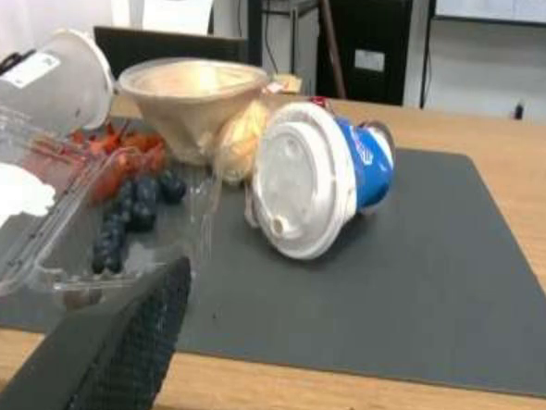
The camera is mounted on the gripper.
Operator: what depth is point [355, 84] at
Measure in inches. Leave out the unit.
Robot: 111.2
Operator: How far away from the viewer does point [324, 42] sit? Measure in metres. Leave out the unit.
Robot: 2.763
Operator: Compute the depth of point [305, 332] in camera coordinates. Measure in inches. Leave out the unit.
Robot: 11.1
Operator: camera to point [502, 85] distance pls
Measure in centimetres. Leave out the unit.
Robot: 269.2
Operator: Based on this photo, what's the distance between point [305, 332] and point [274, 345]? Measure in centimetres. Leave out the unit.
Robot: 2.3
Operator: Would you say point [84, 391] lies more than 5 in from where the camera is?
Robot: No.
